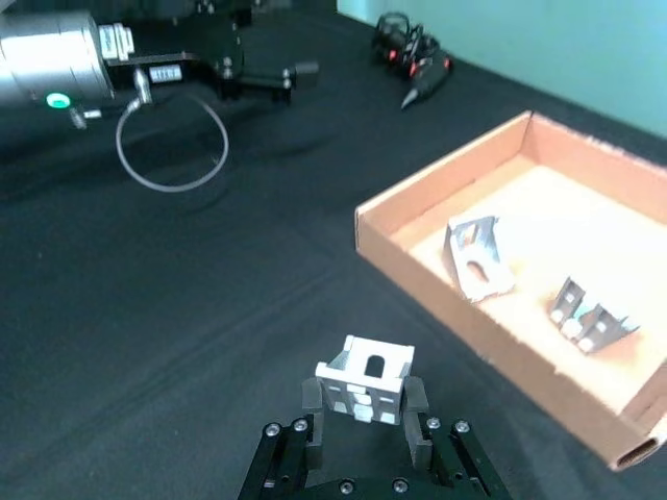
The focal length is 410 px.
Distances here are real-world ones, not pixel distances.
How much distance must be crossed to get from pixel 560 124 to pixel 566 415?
32.0cm

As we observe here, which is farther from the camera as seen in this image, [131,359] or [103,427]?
[131,359]

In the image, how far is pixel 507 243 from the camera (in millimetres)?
310

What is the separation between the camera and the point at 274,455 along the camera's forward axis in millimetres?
126

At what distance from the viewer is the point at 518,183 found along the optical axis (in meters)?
0.356

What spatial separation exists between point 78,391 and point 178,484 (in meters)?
0.088

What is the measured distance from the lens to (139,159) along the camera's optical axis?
401mm

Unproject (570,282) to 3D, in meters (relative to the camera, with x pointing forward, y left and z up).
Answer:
(0.234, -0.137, -0.018)

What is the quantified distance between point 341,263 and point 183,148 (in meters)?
0.222

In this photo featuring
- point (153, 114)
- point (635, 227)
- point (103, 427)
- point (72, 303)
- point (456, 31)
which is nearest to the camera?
point (103, 427)

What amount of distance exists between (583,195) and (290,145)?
269mm

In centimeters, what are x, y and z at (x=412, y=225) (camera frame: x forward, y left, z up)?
(32.5, -6.3, 2.0)

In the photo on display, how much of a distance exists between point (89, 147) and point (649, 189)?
511 millimetres

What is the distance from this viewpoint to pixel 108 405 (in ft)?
0.767

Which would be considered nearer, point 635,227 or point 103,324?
point 103,324

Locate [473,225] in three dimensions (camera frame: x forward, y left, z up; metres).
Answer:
(0.275, -0.094, 0.017)

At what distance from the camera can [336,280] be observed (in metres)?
0.291

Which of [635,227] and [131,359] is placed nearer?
[131,359]

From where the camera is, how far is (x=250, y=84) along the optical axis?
0.301 m

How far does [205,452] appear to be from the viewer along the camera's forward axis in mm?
215

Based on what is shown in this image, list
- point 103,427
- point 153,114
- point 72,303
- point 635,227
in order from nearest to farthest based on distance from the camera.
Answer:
1. point 103,427
2. point 72,303
3. point 635,227
4. point 153,114

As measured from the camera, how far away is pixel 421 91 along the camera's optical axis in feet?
1.478

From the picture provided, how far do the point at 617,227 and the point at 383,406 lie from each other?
269 millimetres
